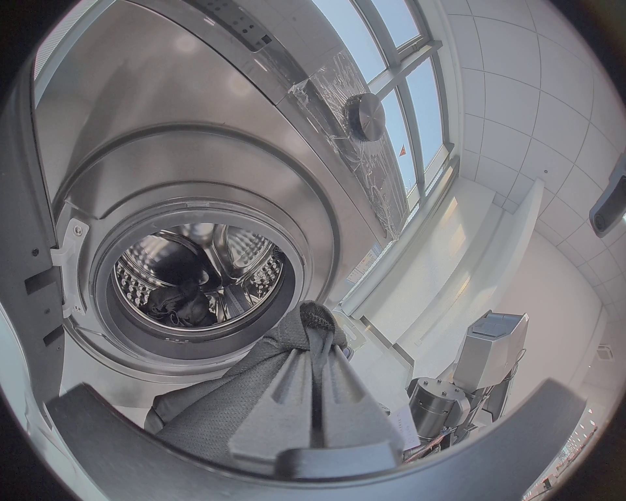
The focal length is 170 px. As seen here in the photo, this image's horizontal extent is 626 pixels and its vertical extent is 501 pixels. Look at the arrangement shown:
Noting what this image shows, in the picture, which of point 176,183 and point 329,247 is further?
point 329,247

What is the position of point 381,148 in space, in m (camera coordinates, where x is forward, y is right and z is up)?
(0.217, 0.101, 0.150)

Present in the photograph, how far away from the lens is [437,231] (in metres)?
2.093

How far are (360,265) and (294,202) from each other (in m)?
0.229

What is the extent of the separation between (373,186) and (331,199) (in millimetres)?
75

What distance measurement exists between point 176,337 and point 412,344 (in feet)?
8.927

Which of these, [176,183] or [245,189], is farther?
[245,189]

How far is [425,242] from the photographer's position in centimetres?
213.1

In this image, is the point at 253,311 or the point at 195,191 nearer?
the point at 195,191

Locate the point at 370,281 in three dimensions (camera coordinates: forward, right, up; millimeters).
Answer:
(2131, 746, -410)

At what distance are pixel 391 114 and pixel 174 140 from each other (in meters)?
1.610

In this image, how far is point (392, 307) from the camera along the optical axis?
213.6cm

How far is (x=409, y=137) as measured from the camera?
133.1 centimetres

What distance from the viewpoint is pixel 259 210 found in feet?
0.598

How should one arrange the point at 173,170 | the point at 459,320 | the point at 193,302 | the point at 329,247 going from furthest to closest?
1. the point at 459,320
2. the point at 193,302
3. the point at 329,247
4. the point at 173,170

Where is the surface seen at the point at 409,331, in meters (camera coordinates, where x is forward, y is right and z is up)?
(2.092, 1.379, -1.165)

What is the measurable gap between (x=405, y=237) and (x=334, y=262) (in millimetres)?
2115

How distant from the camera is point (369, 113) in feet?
0.516

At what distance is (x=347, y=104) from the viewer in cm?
14.9

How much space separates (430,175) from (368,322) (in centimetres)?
222.5

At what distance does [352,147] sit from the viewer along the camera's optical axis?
182mm

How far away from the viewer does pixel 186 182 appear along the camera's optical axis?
125 mm

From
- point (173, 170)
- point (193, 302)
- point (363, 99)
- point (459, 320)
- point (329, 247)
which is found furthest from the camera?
point (459, 320)
